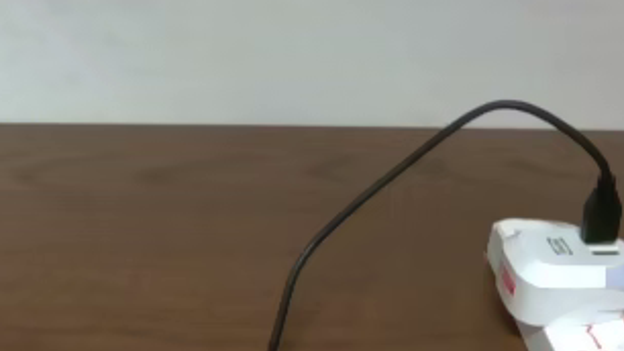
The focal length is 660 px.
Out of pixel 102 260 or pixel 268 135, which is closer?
pixel 102 260

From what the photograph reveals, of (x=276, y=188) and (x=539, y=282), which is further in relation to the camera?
(x=276, y=188)

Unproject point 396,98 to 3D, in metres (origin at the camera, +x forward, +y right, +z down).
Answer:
(0.621, 0.075, -0.068)

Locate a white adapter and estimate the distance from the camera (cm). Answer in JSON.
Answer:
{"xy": [553, 260], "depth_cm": 33.7}

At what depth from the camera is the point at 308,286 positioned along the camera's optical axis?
40.1cm

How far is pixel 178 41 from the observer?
590 mm

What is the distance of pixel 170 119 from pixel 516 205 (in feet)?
1.047

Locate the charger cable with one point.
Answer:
(290, 280)

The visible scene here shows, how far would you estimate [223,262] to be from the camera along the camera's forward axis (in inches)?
16.56

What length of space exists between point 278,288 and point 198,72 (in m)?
0.274

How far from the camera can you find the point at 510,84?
0.618 meters

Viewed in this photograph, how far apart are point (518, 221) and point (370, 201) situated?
0.142 meters

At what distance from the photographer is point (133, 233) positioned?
0.449 meters

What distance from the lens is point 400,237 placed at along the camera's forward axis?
1.476 feet

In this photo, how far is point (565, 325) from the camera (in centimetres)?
34.0

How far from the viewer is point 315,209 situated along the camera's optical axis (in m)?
0.482

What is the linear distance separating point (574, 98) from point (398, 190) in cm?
22.1

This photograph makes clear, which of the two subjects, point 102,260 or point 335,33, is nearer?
point 102,260

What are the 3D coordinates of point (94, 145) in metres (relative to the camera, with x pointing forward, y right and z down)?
(0.576, -0.194, -0.026)
